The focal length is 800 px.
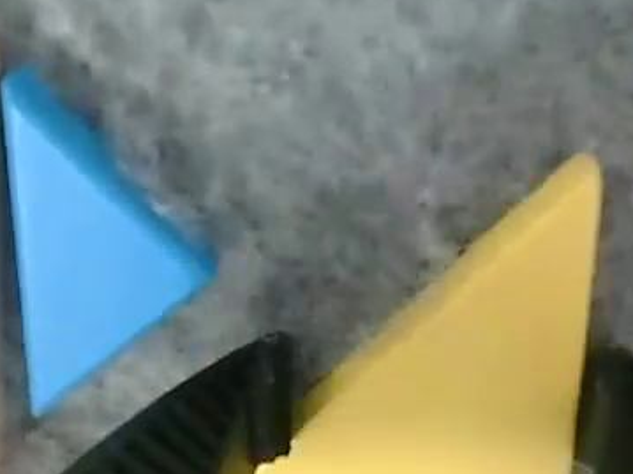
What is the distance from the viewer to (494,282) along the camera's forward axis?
104mm

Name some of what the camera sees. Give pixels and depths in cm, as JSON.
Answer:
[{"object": "small blue triangle", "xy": [87, 240], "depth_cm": 9.9}, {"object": "yellow triangle", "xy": [464, 462], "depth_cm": 11.8}]

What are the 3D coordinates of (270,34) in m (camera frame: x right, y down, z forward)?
(-0.006, -0.025, 0.098)

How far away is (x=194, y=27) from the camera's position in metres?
0.098

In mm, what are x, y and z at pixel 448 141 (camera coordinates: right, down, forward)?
(17, -12, 103)

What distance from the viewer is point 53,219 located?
0.098 meters

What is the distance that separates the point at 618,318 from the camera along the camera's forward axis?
0.113 metres

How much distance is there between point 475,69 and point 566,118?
0.014 metres

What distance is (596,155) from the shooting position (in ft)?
0.339

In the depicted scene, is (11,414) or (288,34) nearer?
(288,34)

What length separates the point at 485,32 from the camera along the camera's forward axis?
0.097 metres

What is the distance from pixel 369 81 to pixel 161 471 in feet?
0.174

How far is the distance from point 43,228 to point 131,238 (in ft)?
0.035

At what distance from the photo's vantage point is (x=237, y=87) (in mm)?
101

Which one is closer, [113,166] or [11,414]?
[113,166]

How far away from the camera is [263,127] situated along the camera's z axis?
103mm
